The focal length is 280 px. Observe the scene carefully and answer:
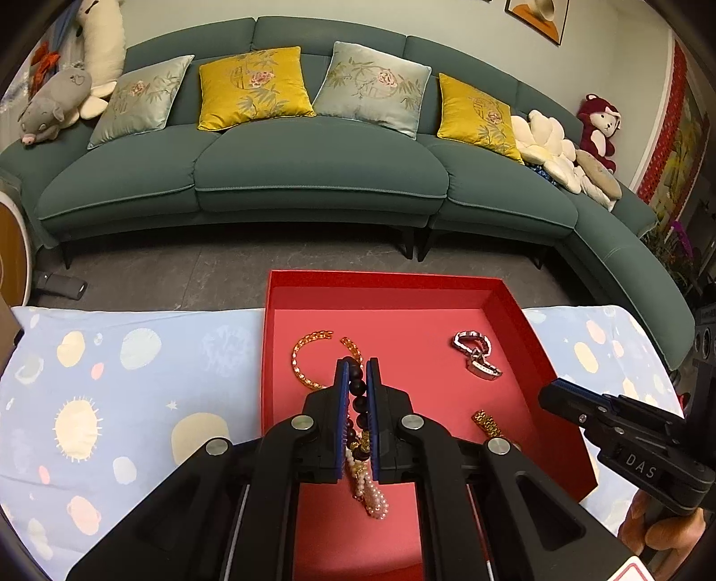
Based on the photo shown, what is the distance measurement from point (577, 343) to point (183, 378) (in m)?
0.465

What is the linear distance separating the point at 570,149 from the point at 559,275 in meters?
0.833

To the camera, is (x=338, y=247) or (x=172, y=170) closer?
(x=172, y=170)

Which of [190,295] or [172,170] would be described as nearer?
[172,170]

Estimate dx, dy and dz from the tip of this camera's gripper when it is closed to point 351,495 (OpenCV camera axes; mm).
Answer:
(-5, 99, 26)

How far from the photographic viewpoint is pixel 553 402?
137 mm

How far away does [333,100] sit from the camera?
840 mm

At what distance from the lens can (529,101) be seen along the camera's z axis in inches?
42.47

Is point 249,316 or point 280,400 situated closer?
point 280,400

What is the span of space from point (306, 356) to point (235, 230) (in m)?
0.895

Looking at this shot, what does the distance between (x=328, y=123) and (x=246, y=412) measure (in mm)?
912

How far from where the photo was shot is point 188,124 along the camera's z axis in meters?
0.749

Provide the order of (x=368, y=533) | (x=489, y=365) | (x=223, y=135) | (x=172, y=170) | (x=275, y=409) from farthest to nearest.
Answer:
(x=223, y=135)
(x=172, y=170)
(x=489, y=365)
(x=275, y=409)
(x=368, y=533)

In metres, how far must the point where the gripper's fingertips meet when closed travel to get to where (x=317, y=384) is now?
0.090

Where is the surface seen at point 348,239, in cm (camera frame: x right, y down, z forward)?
(-4.1, -22.8, 101.6)

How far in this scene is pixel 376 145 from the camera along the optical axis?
726mm

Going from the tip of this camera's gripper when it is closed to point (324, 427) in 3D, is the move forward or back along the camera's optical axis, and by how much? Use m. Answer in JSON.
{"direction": "back", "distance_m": 0.052}

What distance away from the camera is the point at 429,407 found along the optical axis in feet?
0.702

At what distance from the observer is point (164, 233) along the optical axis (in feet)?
2.872

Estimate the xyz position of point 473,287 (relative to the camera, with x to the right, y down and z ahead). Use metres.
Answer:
(0.120, -0.014, 0.276)

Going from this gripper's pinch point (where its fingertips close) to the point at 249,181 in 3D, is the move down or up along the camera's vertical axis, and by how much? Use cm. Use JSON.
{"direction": "up", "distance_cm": 32.8}

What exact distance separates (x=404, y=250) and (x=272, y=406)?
91.9 cm

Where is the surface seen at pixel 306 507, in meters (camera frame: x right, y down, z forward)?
(-0.035, 0.138, 0.144)

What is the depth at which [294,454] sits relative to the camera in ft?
0.220

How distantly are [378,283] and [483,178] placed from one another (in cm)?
73.3

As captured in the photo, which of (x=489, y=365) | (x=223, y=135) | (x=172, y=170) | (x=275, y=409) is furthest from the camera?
(x=223, y=135)

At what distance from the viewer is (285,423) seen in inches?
3.02
